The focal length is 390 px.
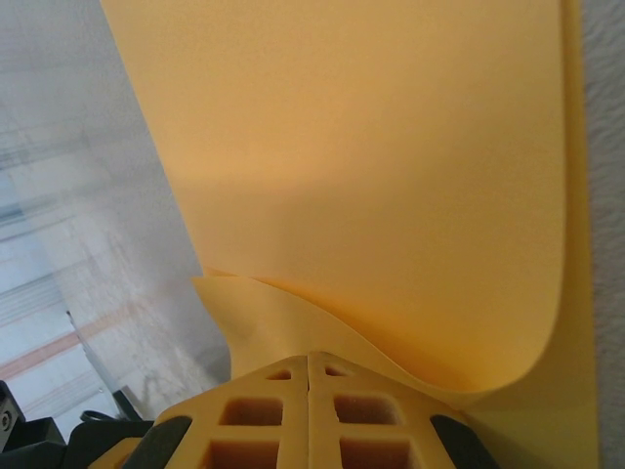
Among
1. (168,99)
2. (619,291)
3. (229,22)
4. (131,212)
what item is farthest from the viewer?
(131,212)

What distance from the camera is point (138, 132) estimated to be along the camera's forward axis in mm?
117

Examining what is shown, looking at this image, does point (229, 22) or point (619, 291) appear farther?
point (229, 22)

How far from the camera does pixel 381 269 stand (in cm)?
6.5

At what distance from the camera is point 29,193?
1.209ft

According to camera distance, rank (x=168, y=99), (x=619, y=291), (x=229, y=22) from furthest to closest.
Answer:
(x=168, y=99) > (x=229, y=22) > (x=619, y=291)

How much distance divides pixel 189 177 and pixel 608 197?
0.089 meters

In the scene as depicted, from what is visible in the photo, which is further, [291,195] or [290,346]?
[290,346]

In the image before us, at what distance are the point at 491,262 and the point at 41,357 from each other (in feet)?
2.416

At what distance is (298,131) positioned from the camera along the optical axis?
6.6 cm

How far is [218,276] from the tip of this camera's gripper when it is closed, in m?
0.040

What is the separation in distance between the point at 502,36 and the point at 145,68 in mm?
86

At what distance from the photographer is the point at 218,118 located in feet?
0.269

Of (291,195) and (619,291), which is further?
(291,195)

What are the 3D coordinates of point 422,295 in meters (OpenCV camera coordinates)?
(0.018, 0.010, 0.061)

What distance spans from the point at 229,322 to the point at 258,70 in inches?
3.02

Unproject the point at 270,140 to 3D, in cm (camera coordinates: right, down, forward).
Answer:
(-0.7, -1.7, 7.2)

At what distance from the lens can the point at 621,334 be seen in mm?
42

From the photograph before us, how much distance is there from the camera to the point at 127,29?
94mm

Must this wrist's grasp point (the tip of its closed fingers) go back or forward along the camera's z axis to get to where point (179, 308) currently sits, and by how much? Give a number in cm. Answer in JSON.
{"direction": "forward", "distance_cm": 6.3}

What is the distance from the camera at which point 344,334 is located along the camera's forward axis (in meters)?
0.079

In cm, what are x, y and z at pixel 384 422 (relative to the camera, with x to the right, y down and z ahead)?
(1.4, 3.6, 7.2)

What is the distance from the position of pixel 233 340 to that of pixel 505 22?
10.8 cm

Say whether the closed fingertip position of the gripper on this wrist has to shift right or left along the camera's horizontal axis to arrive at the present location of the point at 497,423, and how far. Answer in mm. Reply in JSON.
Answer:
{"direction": "right", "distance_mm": 28}

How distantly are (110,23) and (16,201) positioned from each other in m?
0.547

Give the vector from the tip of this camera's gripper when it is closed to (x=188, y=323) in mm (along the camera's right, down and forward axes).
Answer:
(-50, 4, 63)

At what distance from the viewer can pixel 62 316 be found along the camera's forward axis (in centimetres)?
60.6
